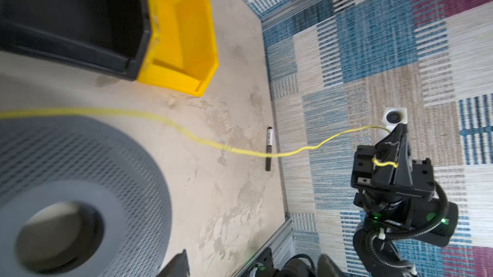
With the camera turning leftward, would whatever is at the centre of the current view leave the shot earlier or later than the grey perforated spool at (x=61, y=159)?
earlier
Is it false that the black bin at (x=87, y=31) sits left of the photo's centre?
no
